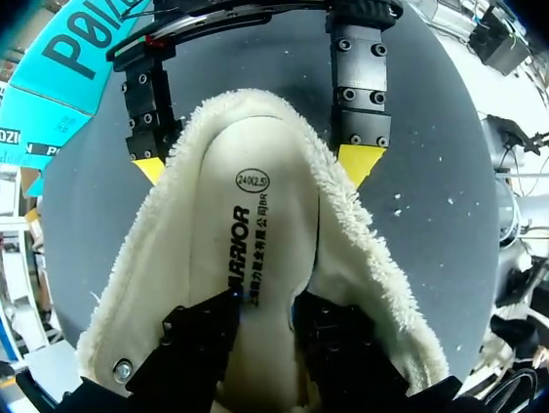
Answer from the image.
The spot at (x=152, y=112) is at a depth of 7.1cm.
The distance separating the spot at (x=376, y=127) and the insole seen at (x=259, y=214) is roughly 6.6cm.
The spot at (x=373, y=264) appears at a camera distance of 6.1cm.
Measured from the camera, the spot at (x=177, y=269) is 8.8cm away.
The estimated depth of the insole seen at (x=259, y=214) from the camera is 10.1cm.
